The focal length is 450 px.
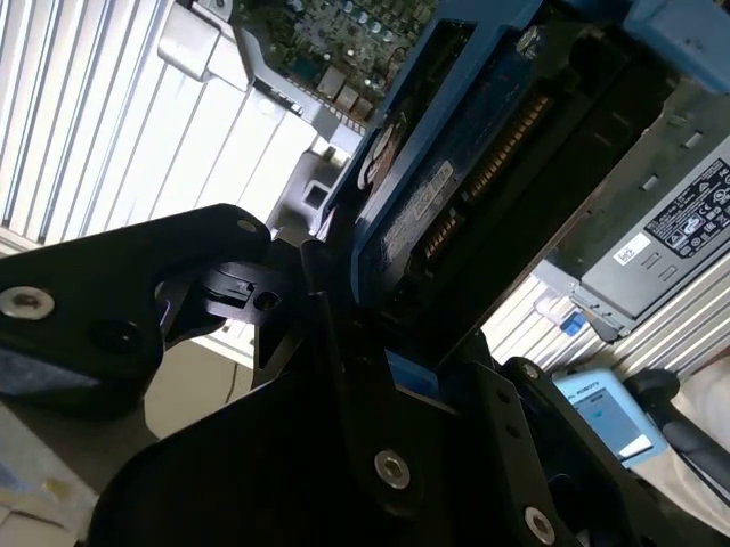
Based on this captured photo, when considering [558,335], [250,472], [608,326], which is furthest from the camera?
[558,335]

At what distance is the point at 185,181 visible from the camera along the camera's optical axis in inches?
19.67

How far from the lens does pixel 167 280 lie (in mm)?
87

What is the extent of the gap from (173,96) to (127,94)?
0.05 m

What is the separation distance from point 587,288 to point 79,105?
518mm

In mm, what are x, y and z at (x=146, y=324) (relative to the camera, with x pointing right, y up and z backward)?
(-35, -9, -72)

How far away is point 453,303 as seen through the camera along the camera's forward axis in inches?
4.11

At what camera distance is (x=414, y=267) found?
4.06 inches

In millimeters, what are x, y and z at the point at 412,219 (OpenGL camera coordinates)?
(12, 12, -110)

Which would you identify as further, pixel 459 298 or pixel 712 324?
pixel 712 324

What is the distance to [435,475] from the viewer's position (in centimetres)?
7.9

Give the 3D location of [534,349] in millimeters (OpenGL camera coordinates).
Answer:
(227, -104, -596)

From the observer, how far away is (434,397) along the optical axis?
0.358 feet

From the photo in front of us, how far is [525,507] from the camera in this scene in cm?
7.2

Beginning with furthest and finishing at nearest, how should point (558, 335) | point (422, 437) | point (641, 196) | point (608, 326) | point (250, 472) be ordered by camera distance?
point (558, 335) > point (608, 326) > point (641, 196) > point (422, 437) > point (250, 472)

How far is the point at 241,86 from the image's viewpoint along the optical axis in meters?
0.29

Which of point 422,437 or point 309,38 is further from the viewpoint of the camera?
point 309,38

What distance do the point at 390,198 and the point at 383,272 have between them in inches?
0.88

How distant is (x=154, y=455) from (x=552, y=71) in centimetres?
9.1

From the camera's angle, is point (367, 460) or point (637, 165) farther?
point (637, 165)

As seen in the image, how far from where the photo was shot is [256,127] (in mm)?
464

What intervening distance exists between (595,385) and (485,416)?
0.59m

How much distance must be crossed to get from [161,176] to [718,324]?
71.6cm
